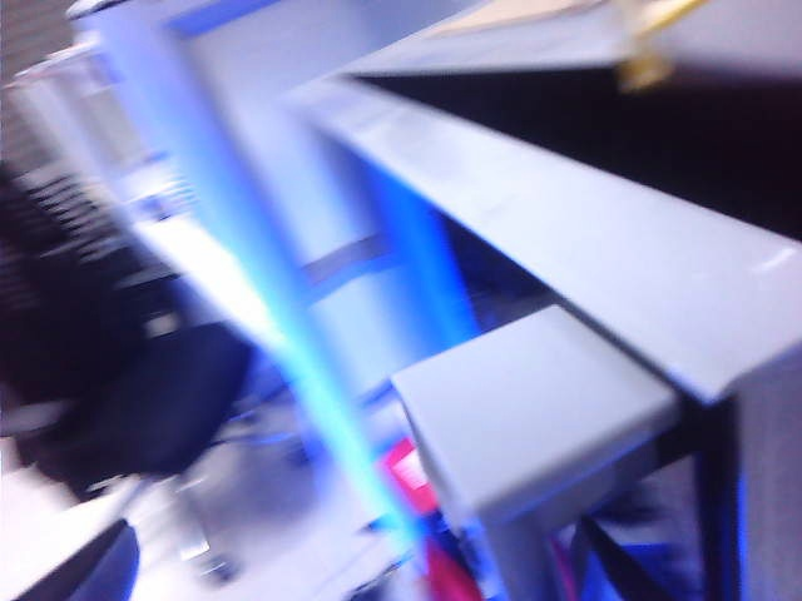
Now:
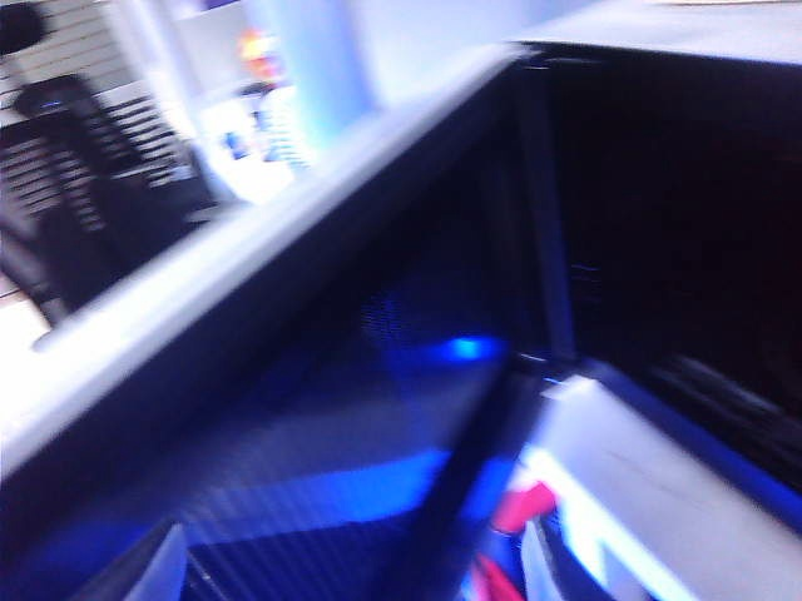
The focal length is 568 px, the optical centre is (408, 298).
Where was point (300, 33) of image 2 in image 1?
[164, 94]
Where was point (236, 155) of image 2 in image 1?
[161, 216]
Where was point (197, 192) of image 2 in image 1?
[132, 260]
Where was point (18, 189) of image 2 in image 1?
out of view
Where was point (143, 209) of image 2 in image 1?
[74, 282]
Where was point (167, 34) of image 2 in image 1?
[77, 111]
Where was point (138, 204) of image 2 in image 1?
[69, 278]
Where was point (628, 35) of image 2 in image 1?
[398, 63]
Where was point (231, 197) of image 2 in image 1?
[161, 257]
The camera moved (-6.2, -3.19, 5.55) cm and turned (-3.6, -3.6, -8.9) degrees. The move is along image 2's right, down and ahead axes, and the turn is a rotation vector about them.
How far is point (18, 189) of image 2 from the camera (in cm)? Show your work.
Same point in image 1: out of view, so can't triangulate
Estimated depth ≈ 122.9 cm
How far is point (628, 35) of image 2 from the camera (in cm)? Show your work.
Same point in image 1: (398, 63)
Lens distortion: small
Corrected for the turn = (398, 63) rotated by (3.6, 3.6, 8.9) degrees = (474, 24)
Shift in x = 474 - 628 = -154 px
Pixels from centre = 474 - 408 = 66 px
Depth = (focal length · move right - pixels from centre · move ahead) / shift = (568 · (-6.2) - 66 · 5.55) / (-154) = (-3521.6 - 366.3) / (-154) = -3887.9 / (-154) = 25.2 cm
